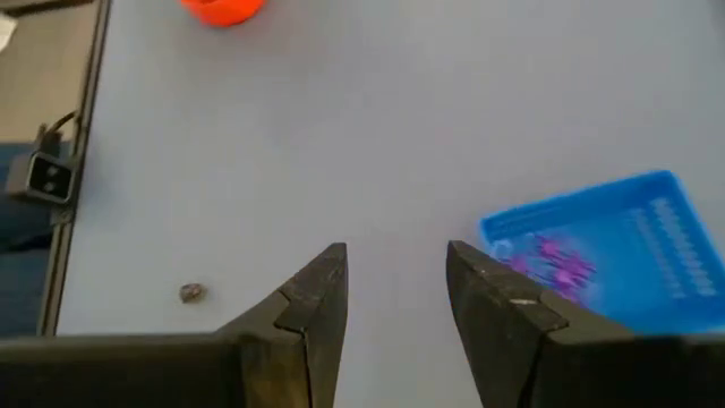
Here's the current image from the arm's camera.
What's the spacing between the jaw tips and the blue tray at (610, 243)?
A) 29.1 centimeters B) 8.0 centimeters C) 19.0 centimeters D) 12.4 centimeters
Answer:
A
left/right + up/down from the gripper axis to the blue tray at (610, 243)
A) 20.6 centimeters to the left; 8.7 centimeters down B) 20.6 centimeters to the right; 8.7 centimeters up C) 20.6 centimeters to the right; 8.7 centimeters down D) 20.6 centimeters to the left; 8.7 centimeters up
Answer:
C
